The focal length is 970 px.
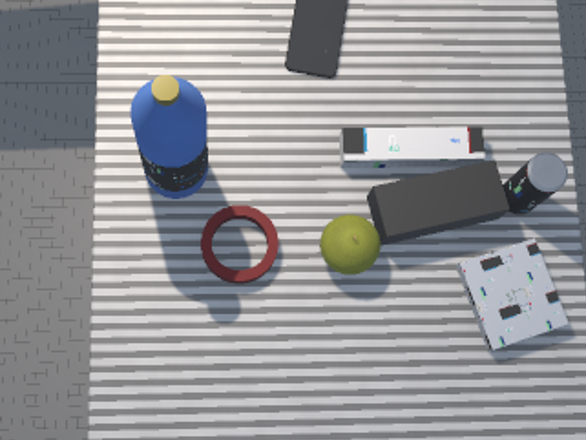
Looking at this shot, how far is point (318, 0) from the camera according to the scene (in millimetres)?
1408

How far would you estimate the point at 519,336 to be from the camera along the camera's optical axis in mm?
1302

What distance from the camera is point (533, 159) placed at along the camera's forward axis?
1245 mm

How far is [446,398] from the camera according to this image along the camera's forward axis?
4.264 feet

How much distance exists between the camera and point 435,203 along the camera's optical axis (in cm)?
129.8

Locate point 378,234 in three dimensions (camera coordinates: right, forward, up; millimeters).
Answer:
(117, 1328, -20)

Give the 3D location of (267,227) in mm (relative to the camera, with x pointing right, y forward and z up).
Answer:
(-34, 1309, -10)

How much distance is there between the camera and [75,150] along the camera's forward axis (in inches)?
81.22

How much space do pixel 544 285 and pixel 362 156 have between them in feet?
0.99

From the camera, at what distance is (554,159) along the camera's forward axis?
1246mm

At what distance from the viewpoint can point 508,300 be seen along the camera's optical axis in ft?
4.30

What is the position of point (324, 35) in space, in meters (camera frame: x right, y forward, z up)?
(0.045, 1.396, 0.267)

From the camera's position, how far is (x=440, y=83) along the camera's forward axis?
55.21 inches
